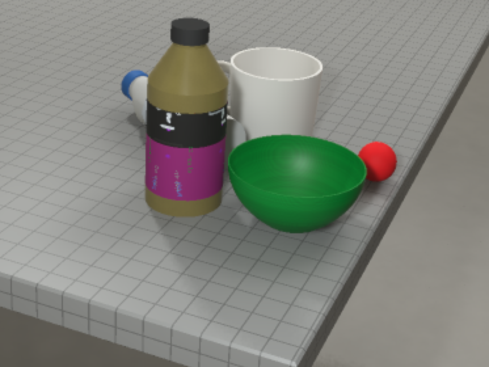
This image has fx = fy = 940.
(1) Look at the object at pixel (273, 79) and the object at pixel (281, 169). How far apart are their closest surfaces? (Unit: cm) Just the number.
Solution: 5.5
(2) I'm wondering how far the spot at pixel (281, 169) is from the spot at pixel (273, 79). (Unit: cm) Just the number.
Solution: 8.7
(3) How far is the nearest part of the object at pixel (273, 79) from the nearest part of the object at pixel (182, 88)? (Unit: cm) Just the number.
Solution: 7.4
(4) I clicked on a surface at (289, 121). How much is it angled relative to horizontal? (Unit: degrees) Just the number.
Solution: 87
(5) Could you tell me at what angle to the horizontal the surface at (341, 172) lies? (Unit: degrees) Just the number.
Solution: 65
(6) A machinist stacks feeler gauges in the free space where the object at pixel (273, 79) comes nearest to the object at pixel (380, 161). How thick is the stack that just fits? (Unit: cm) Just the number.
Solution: 6.1
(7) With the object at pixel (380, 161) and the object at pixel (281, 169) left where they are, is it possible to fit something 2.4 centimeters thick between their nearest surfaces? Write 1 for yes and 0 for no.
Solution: 1
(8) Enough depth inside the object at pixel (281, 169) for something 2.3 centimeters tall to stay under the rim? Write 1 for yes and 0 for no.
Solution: 1
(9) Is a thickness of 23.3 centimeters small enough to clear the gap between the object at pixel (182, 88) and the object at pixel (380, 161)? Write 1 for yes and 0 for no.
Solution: 0
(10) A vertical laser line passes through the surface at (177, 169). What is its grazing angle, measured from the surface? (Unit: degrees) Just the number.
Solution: 0
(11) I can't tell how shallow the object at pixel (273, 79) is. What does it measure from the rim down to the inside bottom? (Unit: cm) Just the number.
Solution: 7.0
